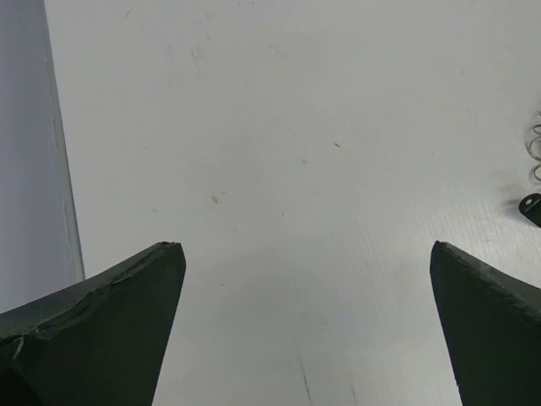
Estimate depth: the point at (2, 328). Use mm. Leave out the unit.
77

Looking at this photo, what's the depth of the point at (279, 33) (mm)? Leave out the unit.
440

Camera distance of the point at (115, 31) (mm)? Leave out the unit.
505

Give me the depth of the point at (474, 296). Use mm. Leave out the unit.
104

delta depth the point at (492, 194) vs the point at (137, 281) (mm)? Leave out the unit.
248

